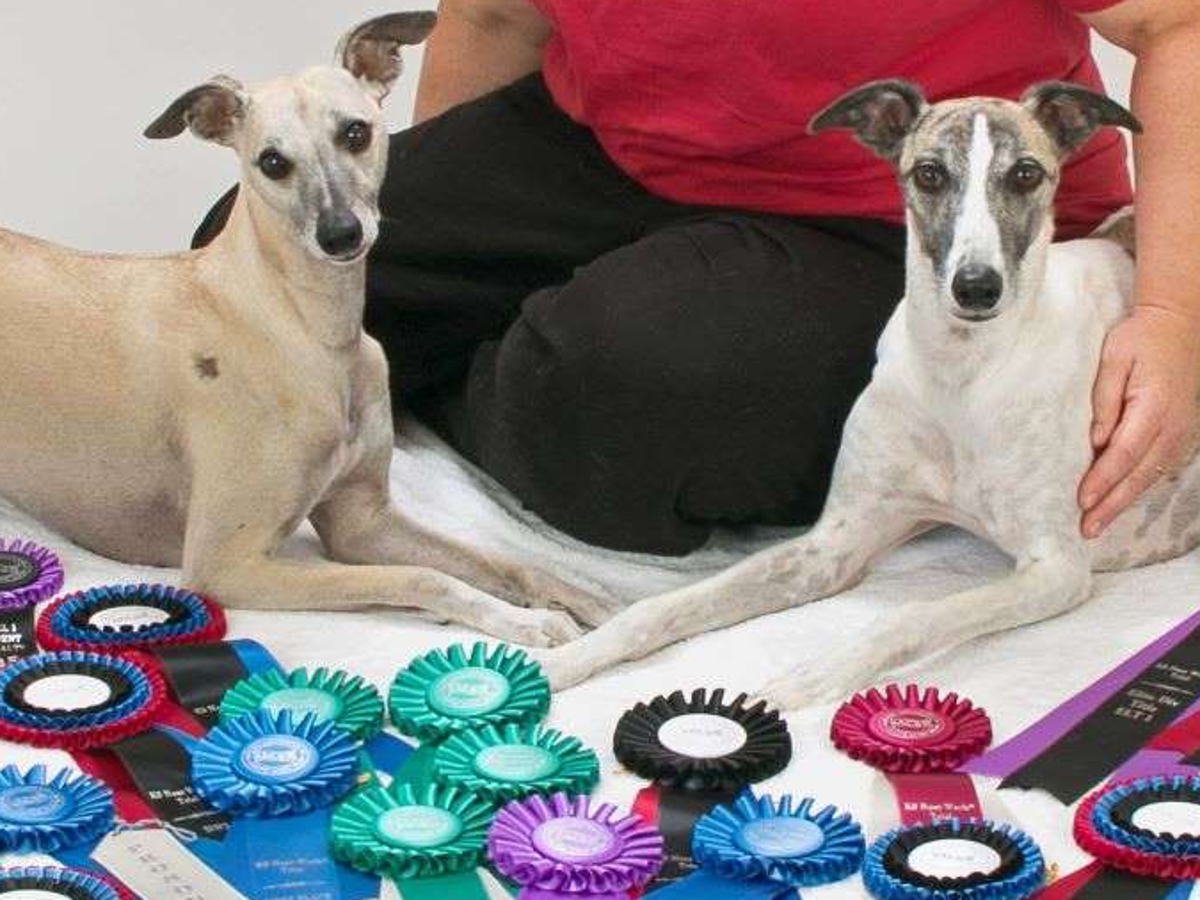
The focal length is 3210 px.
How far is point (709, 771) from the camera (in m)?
2.82
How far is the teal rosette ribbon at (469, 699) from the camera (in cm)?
293.9
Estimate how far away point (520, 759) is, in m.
2.78
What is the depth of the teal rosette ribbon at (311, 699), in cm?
291.6
